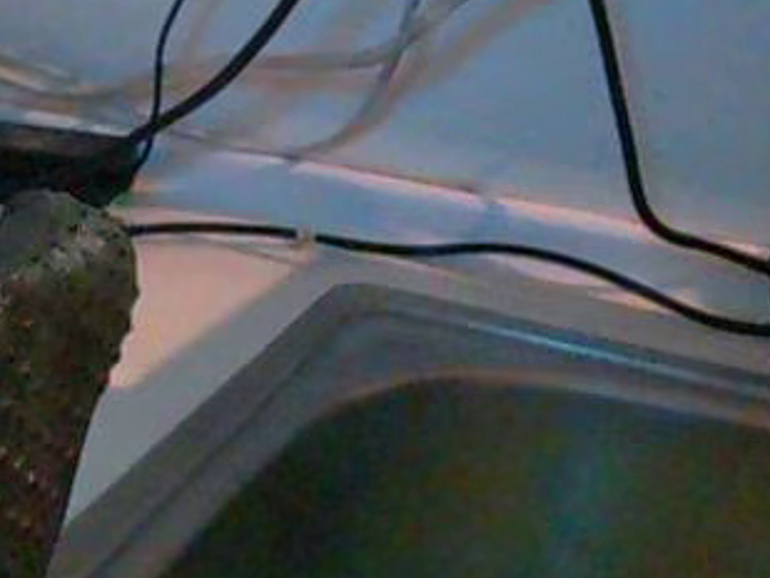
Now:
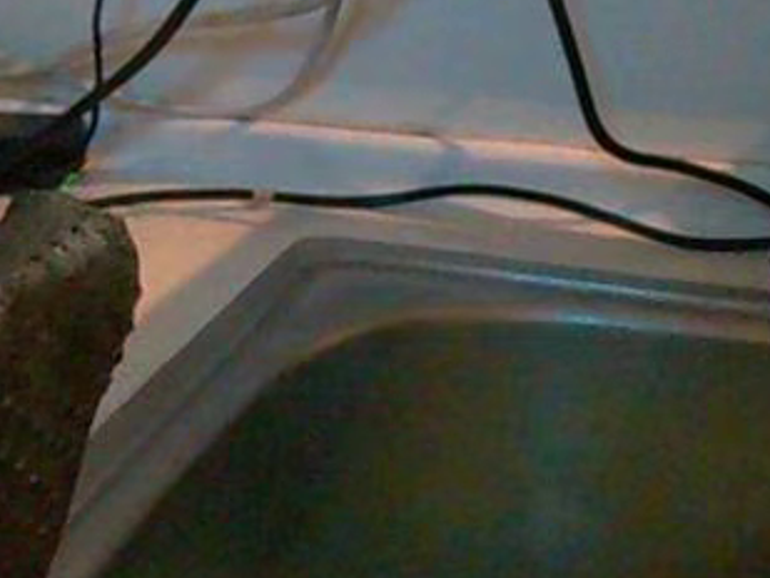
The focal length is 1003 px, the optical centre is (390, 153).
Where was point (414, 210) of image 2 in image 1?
[451, 263]
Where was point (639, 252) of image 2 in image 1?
[670, 328]
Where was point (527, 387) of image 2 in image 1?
[552, 453]
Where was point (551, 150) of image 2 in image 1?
[591, 218]
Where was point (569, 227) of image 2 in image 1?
[600, 295]
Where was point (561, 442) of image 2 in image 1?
[582, 511]
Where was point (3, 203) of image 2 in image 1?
hidden
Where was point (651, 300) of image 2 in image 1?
[682, 379]
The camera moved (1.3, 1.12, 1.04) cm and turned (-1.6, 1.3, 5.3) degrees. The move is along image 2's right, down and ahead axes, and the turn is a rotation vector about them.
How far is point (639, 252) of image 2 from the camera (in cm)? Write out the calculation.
Match in image 1: (670, 328)
Lens distortion: small
With the camera's turn undone = (670, 328) rotated by (1.6, -1.3, -5.3) degrees = (658, 273)
Parallax in y = 273 - 252 = 21 px
Pixels from centre = 273 - 153 = 120 px
Depth = (focal length * move down - pixels from centre * move ahead) / parallax = (1003 * 1.12 - 120 * 1.04) / 21 = (1123.36 - 124.8) / 21 = 998.56 / 21 = 47.6 cm
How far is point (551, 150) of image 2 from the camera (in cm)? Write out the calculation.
Match in image 1: (591, 218)
Lens distortion: small
With the camera's turn undone = (591, 218) rotated by (1.6, -1.3, -5.3) degrees = (571, 172)
Parallax in y = 172 - 150 = 22 px
Pixels from centre = 172 - 153 = 19 px
Depth = (focal length * move down - pixels from centre * move ahead) / parallax = (1003 * 1.12 - 19 * 1.04) / 22 = (1123.36 - 19.76) / 22 = 1103.6 / 22 = 50.2 cm
